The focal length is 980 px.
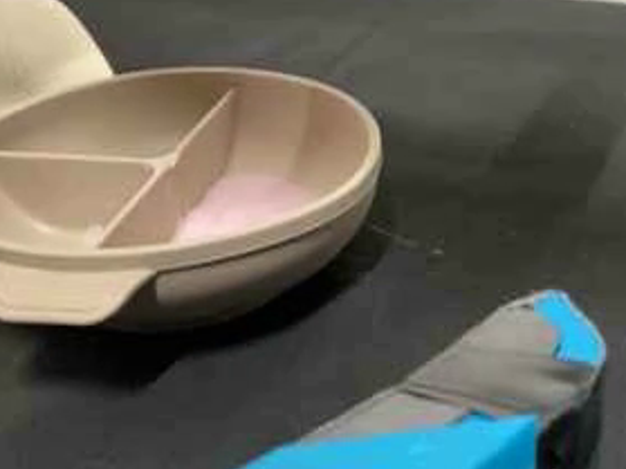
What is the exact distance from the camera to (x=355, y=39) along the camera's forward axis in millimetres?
602

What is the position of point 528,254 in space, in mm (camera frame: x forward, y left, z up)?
(389, -87, -8)

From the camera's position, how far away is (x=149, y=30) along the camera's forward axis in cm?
64.5

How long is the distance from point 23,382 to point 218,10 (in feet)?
1.21

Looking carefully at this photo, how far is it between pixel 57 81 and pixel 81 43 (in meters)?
0.03

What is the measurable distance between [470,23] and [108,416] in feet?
1.22

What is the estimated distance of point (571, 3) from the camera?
0.62 meters

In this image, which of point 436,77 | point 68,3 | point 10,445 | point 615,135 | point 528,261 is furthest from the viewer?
point 68,3

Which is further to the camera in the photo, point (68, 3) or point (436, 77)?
point (68, 3)

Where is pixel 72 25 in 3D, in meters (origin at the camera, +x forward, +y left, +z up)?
(0.534, 0.125, 0.110)

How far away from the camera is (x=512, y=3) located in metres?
0.63

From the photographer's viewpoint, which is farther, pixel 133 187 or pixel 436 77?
pixel 436 77

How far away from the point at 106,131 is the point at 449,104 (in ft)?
0.57

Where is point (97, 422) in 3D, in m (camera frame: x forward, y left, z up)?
(0.335, 0.070, -0.062)

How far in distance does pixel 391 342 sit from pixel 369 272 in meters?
0.04

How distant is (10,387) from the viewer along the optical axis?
355 millimetres

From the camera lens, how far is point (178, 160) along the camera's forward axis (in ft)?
1.40

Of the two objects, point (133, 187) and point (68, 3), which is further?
point (68, 3)

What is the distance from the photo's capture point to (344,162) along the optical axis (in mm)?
425

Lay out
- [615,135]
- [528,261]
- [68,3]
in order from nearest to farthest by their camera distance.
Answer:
1. [528,261]
2. [615,135]
3. [68,3]

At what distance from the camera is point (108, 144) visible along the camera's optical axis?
47.3 centimetres

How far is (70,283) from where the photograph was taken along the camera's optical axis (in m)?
0.34

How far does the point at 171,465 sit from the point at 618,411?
14.3 cm
